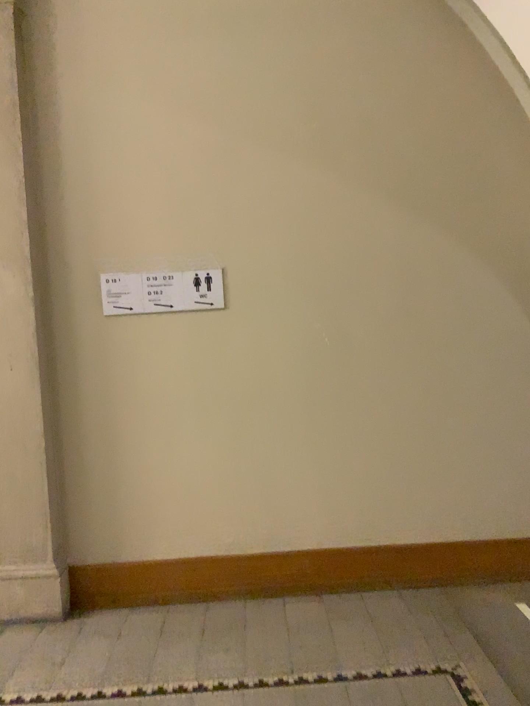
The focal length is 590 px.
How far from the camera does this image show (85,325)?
3049mm

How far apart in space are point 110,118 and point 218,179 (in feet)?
2.07

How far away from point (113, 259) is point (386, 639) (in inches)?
88.3

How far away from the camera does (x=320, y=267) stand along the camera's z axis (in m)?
3.06

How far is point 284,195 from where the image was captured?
9.96ft

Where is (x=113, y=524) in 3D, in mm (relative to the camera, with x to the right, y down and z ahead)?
(-796, 946, 3098)

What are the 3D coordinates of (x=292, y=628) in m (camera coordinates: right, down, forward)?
(0.13, 1.32, 2.73)

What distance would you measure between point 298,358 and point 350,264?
1.84 ft

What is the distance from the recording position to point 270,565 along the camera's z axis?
3092 mm

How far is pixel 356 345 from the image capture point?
10.1ft

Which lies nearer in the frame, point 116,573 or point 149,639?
point 149,639

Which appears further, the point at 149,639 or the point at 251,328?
the point at 251,328

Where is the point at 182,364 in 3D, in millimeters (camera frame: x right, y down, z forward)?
(-427, 98, 3064)

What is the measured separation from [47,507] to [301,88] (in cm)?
251

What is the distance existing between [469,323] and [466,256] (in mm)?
346

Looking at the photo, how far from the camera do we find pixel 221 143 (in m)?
3.02

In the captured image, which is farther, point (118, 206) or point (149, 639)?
point (118, 206)

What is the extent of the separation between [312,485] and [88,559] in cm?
125

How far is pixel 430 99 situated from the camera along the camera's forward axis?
3.02 meters

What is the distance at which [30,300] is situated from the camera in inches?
115

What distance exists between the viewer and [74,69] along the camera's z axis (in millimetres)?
2996
